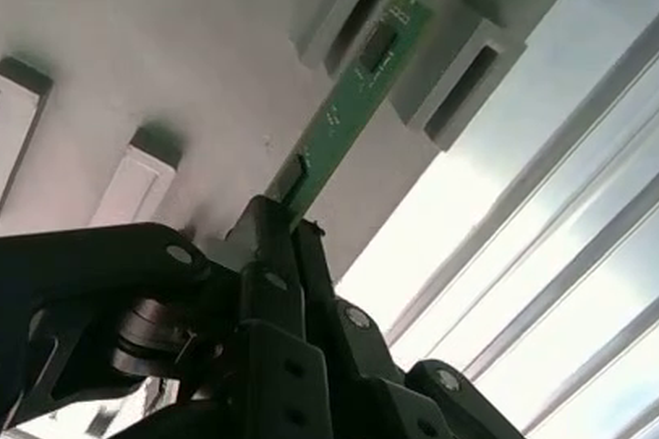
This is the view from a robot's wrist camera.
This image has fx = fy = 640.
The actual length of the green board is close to 5.8 centimetres.
